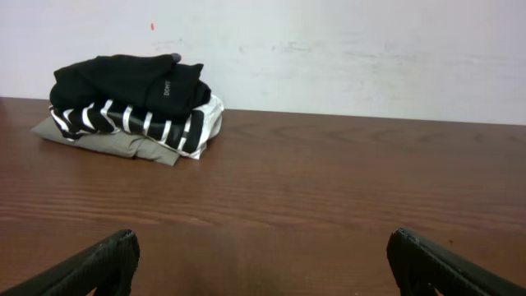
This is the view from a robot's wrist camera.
The along-axis distance from the fingertips to the cloth at <119, 144> works out to 11.4 inches.
The lateral shift required before the jaws line up with the cloth at <119, 144> is 8.6 inches left.
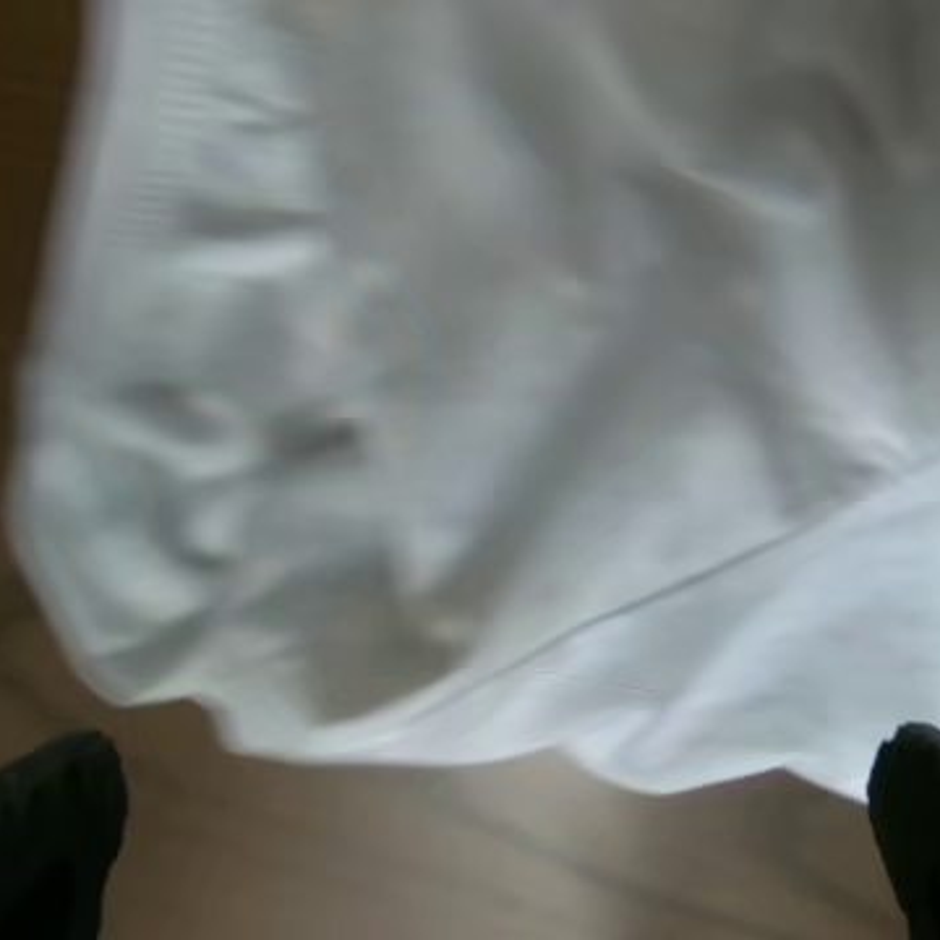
The along-axis distance from the fingertips to the white cloth at <677, 390> works out to 3.3 inches.
The lateral shift required before the jaws line up with the white cloth at <677, 390> is 1.4 inches right.
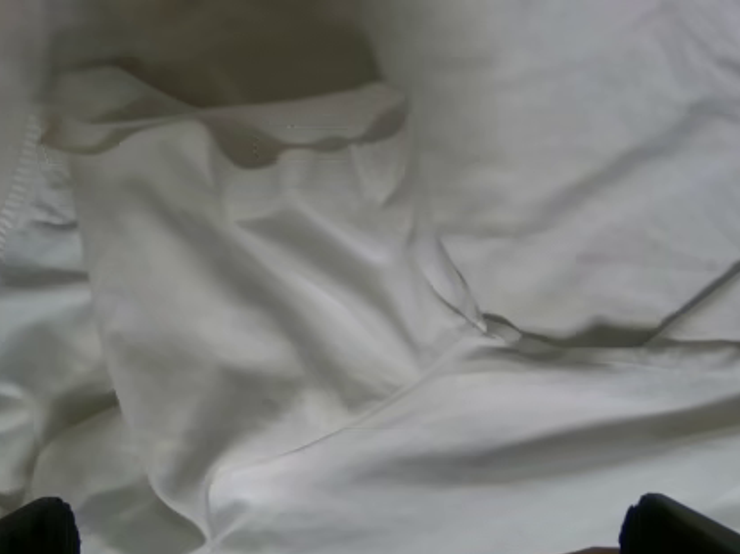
The along-axis distance from the fingertips to the white cloth at <321, 314> works out to 5.2 inches.
The lateral shift required before the jaws line up with the white cloth at <321, 314> is 0.5 inches left.
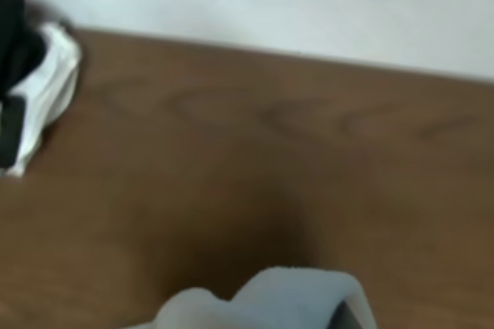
The lateral shift required before the jaws line up with the cloth at <238, 325> is 0.3 inches left.
